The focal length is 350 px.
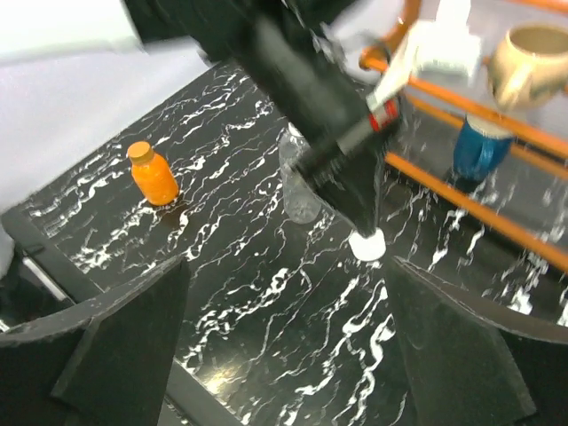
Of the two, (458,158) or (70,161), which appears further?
(70,161)

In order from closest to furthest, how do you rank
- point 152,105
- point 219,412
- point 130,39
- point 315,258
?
point 130,39
point 219,412
point 315,258
point 152,105

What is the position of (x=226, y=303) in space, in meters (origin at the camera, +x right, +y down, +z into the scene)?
(-0.093, 0.132, 0.530)

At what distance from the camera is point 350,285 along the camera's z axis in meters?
0.530

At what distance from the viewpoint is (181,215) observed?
0.639m

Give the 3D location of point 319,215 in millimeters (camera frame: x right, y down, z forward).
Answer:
(57, -3, 612)

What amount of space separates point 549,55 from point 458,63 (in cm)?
35.0

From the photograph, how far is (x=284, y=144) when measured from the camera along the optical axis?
481 millimetres

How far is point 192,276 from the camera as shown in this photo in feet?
1.845

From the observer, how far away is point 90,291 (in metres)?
0.566

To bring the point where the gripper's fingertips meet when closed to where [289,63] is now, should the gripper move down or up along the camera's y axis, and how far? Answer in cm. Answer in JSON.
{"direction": "up", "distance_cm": 13.1}

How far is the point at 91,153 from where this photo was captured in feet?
2.515

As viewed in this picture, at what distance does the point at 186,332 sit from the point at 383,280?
305 millimetres

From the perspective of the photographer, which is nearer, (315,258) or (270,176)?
(315,258)

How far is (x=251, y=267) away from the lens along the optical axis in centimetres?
56.3

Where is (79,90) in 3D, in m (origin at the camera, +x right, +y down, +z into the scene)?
(-0.453, -0.276, 0.749)

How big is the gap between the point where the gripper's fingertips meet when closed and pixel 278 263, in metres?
0.418

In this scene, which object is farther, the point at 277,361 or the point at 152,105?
the point at 152,105

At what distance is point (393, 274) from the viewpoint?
0.136 meters

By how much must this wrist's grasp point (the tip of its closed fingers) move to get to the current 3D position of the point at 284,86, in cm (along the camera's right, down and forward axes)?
(-0.1, -11.6, 10.9)

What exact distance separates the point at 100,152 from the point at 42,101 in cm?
14.2

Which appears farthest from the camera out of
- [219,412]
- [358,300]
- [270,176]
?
[270,176]

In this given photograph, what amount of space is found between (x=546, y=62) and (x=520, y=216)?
25.2 cm

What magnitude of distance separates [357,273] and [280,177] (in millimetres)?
244

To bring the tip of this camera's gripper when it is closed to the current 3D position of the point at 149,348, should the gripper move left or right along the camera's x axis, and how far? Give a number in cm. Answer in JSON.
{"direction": "left", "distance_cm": 4.2}

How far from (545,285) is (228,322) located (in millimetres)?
467

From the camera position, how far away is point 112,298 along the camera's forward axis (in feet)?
0.316
